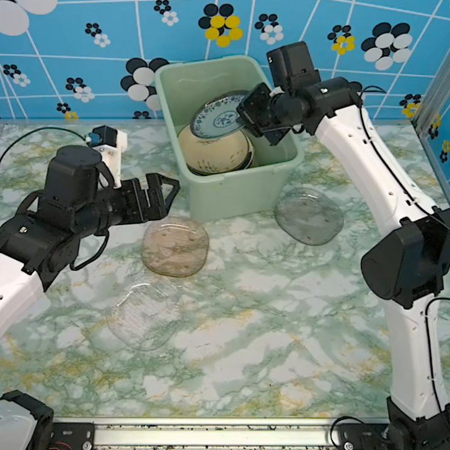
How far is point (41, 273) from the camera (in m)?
0.508
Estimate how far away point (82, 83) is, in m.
1.182
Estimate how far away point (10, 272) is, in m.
0.491
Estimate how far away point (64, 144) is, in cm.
118.3
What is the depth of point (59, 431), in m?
0.763
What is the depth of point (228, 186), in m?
0.887
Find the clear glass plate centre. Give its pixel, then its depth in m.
(147, 315), 0.898 m
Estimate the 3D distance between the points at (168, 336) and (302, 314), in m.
0.269
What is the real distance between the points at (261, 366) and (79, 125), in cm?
74.3
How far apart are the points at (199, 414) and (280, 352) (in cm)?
18.5
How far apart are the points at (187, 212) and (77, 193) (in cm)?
50.1
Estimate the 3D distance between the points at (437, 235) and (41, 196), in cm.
50.4
